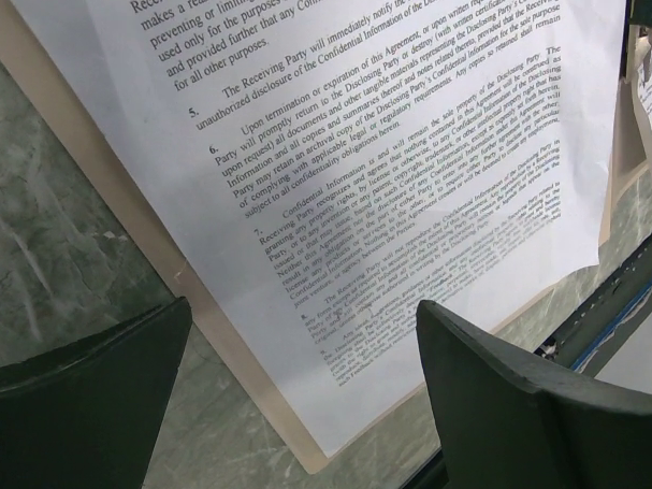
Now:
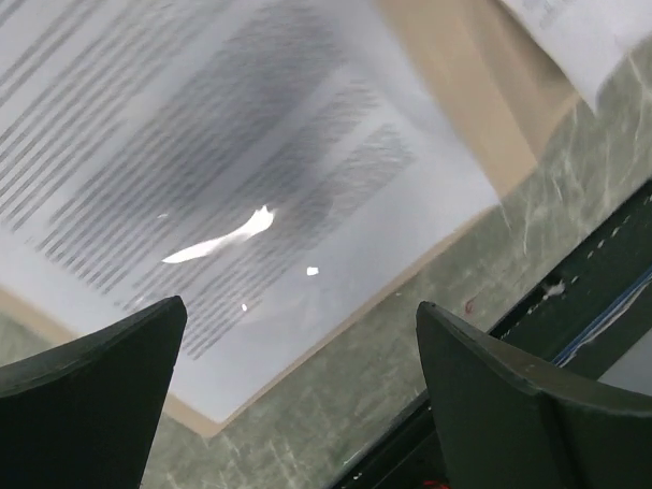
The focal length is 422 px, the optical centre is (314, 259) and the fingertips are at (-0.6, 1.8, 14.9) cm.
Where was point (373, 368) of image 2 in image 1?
[424, 415]
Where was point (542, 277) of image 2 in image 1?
[546, 338]
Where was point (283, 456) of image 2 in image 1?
out of view
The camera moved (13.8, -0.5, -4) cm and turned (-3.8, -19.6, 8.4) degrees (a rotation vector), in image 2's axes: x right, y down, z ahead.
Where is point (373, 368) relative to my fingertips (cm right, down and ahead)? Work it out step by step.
In image 1: (424, 415)
Lens distortion: small
Corrected for the turn = (424, 415) rotated by (3.8, 19.6, -8.4) degrees = (620, 376)
Parallax in x = 620 − 373 = 247 px
Pixels from centre = 620 − 314 = 306 px
Depth = (focal length × move right − pixels from centre × move ahead) / parallax = (422 × 13.8 − 306 × (-4)) / 247 = (5823.6 − (-1224)) / 247 = 7047.6 / 247 = 28.5 cm
Right of the camera = (x − centre x) × depth / focal length = (373 − 314) × 28.5 / 422 = 4.0 cm
Down from the camera = (y − centre y) × depth / focal length = (368 − 259) × 28.5 / 422 = 7.4 cm
From the fingertips = (right, down, depth) − fingertips = (4.0, 7.4, 28.5) − (-0.6, 1.8, 14.9) = (4.6, 5.6, 13.6) cm
Between the fingers? no
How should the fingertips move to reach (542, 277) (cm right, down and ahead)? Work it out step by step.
In image 1: (546, 338)
Lens distortion: small
Corrected for the turn = (546, 338) rotated by (3.8, 19.6, -8.4) degrees = (796, 272)
Parallax in x = 796 − 542 = 254 px
Pixels from centre = 796 − 314 = 482 px
Depth = (focal length × move right − pixels from centre × move ahead) / parallax = (422 × 13.8 − 482 × (-4)) / 254 = (5823.6 − (-1928)) / 254 = 7751.6 / 254 = 30.5 cm
Right of the camera ≈ 16.7 cm
Down from the camera ≈ 1.3 cm
From the fingertips = (right, down, depth) − fingertips = (16.7, 1.3, 30.5) − (-0.6, 1.8, 14.9) = (17.3, -0.5, 15.6) cm
Between the fingers? no
